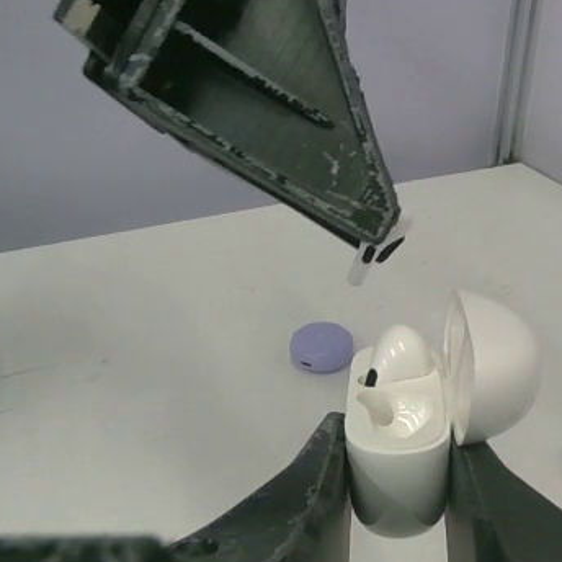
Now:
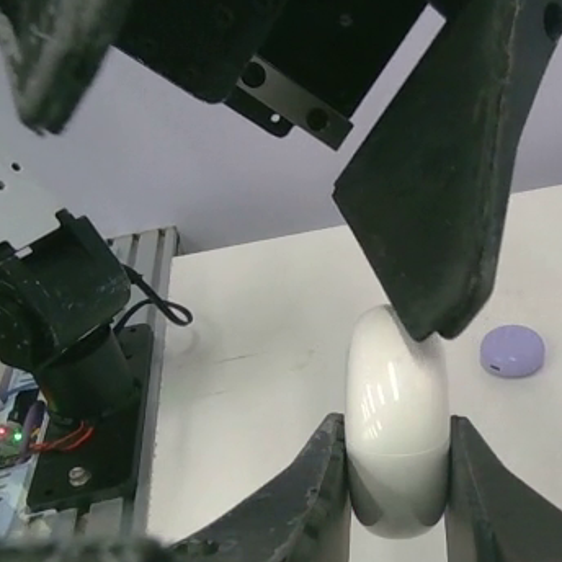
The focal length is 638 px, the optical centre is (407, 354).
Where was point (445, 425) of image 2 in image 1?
moved
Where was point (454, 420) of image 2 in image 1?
moved
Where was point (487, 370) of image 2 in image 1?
[298, 366]
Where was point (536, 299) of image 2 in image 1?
[342, 297]
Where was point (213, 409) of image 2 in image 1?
out of view
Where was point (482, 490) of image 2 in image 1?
on the gripper
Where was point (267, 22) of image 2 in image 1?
moved
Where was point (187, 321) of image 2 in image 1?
out of view
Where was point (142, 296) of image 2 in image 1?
out of view
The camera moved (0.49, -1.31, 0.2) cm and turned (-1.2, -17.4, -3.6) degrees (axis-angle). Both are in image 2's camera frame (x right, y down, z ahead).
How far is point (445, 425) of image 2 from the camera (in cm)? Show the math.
Same point in image 1: it moved, so can't triangulate
Estimated depth ≈ 12.1 cm
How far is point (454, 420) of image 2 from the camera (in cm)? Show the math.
Same point in image 1: it moved, so can't triangulate
Estimated depth ≈ 13.8 cm
